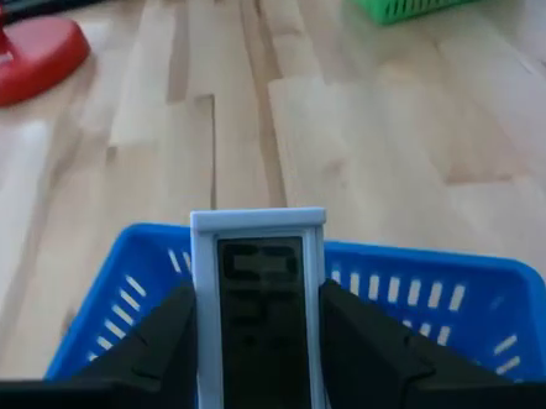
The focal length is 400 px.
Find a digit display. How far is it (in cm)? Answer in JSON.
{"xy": [260, 261], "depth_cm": 9.7}
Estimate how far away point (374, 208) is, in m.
0.22
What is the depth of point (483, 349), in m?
0.14
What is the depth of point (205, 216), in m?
0.10
